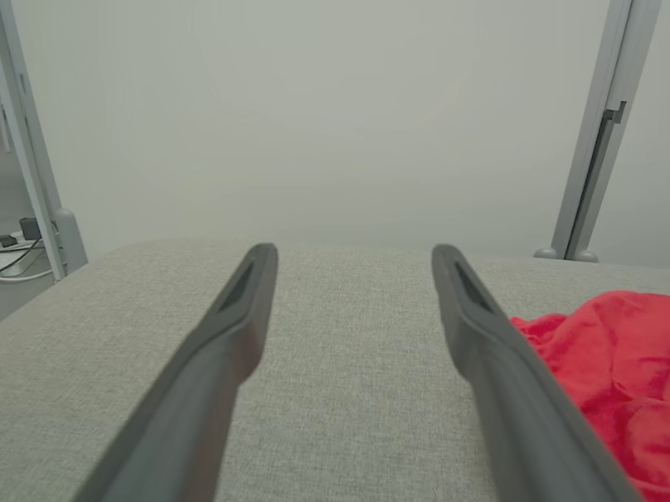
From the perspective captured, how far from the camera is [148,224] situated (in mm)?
882

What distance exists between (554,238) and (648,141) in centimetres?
21.6

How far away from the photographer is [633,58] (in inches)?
21.78

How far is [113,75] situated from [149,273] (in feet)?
1.683

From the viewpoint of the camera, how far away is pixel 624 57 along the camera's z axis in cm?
55.6

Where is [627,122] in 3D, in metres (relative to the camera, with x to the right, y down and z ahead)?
(0.465, -0.205, 0.595)

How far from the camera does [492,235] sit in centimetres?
72.8

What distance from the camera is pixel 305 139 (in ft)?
2.363

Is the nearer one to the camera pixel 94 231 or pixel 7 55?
pixel 7 55

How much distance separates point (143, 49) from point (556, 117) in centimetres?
71.2

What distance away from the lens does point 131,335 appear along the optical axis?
329mm

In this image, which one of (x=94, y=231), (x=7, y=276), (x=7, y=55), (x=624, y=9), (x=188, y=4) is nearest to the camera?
(x=624, y=9)

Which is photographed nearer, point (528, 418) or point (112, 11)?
point (528, 418)

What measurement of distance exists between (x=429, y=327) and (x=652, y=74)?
1.875 feet

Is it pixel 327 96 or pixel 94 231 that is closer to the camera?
pixel 327 96

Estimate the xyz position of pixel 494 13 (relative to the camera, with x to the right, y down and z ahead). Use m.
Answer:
(0.238, -0.356, 0.566)

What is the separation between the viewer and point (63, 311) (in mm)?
374

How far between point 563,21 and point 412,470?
25.08 inches

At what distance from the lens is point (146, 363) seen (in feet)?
0.985

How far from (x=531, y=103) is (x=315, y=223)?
43.6cm

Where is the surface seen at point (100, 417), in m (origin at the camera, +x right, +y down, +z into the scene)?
(-0.141, 0.101, 0.259)

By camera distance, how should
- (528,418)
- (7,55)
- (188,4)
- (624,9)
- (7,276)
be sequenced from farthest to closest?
(7,276) → (7,55) → (188,4) → (624,9) → (528,418)

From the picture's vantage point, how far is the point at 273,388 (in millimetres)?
272
